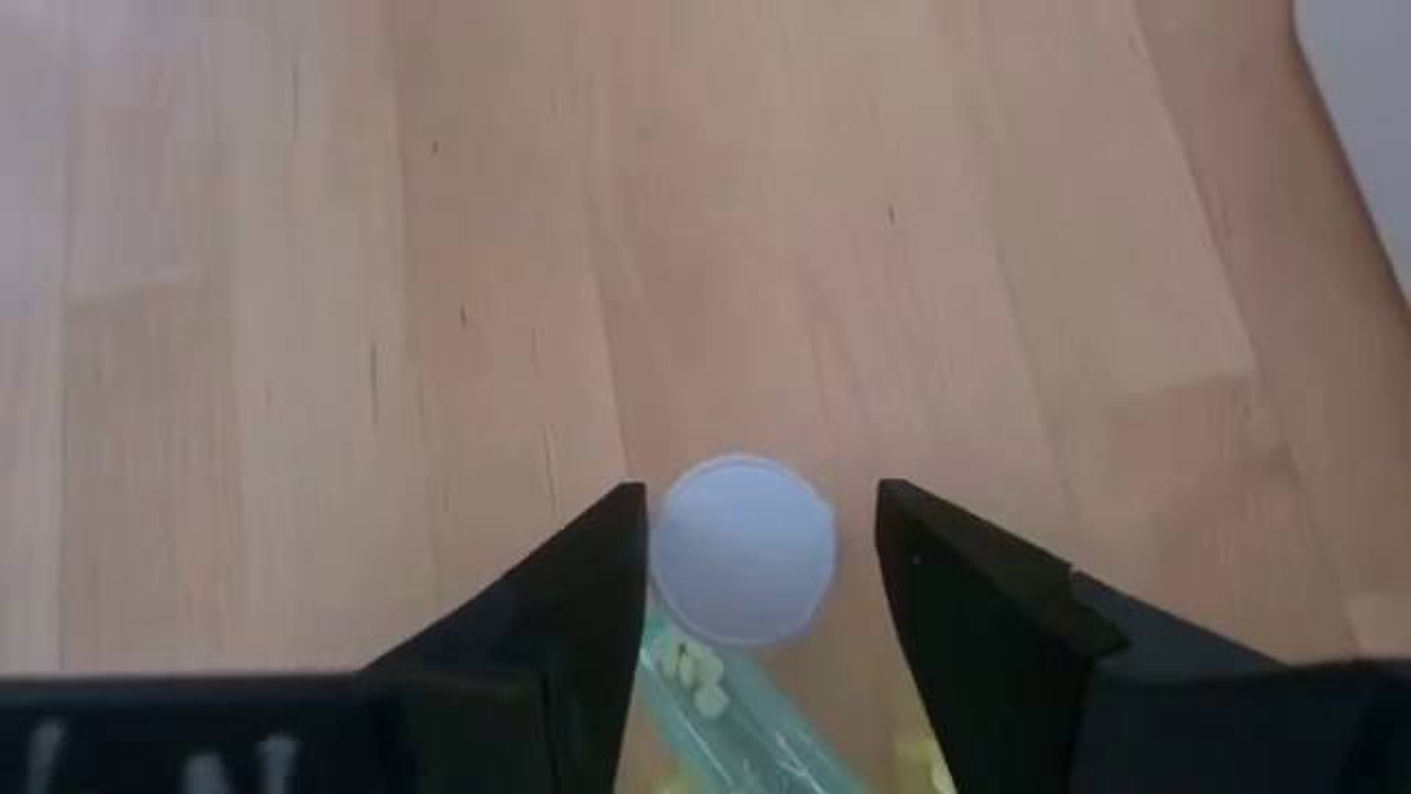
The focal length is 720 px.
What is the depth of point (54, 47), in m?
0.200
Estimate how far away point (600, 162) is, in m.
0.175
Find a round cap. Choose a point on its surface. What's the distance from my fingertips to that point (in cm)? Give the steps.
Where the fingertips would meet: at (773, 517), depth ≈ 10.9 cm
Round cap: at (741, 548), depth ≈ 9.2 cm
Forward = object depth − fingertip depth = 9.2 − 10.9 = -1.7 cm
Right of the fingertips ≈ -0.6 cm
Down from the fingertips ≈ 0.1 cm
Distance = √(forward² + right² + down²) = √((-1.7)² + (-0.6)² + 0.1²) = 1.8 cm
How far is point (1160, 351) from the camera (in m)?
0.153
